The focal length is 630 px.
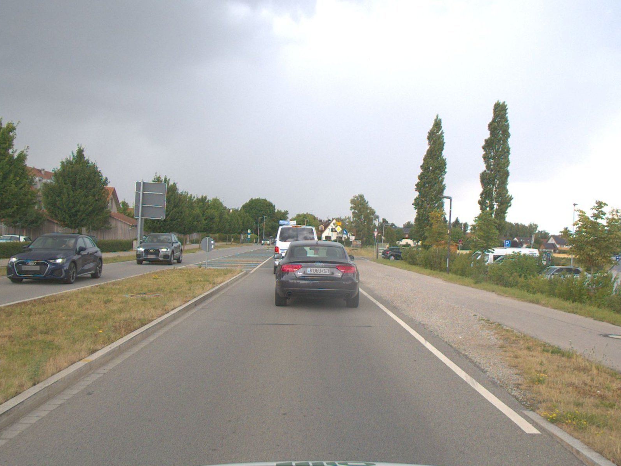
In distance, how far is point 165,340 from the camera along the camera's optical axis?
8.83 meters

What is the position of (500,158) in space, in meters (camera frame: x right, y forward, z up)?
(21.07, 70.31, 7.91)

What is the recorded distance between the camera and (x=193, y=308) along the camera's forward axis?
12.9 m

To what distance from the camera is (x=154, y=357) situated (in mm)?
7560

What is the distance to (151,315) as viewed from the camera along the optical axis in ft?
35.1

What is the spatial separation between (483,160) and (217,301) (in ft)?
203

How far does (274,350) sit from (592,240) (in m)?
23.1

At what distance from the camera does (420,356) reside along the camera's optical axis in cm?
819

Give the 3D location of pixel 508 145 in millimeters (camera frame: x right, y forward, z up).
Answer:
(22351, 71519, 9456)

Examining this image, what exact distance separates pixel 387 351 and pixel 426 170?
63630 mm

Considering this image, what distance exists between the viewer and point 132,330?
9.18 m

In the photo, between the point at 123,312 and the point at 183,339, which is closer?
the point at 183,339

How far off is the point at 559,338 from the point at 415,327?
255 centimetres

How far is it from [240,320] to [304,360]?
3550 mm

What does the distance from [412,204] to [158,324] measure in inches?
2511

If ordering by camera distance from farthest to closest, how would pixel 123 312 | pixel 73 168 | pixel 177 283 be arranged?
pixel 73 168
pixel 177 283
pixel 123 312

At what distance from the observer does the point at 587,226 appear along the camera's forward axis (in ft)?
90.5

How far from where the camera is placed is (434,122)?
233 feet

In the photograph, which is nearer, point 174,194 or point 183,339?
point 183,339

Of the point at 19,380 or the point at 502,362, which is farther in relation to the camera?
the point at 502,362

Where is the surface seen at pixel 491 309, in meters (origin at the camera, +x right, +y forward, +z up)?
(4.54, 15.88, -1.82)

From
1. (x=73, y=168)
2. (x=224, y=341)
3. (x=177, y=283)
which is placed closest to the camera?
(x=224, y=341)

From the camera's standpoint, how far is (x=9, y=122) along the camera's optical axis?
27.8 metres
